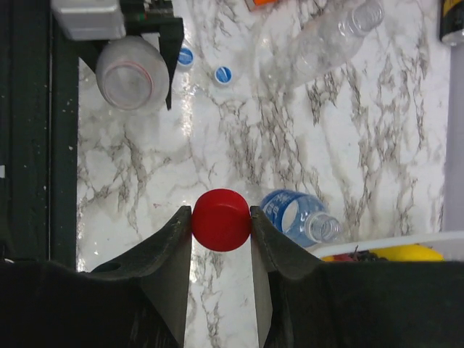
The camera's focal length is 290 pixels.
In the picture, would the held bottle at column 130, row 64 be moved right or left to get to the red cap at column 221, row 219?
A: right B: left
A
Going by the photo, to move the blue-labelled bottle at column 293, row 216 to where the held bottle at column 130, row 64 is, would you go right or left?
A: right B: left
B
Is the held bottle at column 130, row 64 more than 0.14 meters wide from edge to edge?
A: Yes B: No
B
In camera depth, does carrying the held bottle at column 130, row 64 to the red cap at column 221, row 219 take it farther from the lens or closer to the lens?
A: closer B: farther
A
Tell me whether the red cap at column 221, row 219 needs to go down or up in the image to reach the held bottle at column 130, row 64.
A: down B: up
B
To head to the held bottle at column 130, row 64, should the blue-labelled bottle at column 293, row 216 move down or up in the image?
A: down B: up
B
